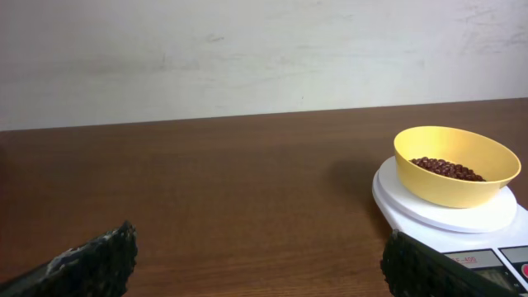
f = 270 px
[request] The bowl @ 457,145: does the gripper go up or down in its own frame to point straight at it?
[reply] Down
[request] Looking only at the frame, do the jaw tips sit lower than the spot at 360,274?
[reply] No
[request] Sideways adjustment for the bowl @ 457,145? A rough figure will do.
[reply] Right: 10 inches
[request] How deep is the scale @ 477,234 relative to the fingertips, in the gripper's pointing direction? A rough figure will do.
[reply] Approximately 5 inches
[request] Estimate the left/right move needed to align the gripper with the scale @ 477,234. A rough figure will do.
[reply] Right: 9 inches
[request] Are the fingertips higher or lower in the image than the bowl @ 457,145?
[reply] Lower
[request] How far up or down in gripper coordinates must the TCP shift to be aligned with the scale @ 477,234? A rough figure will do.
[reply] Down: 5 inches
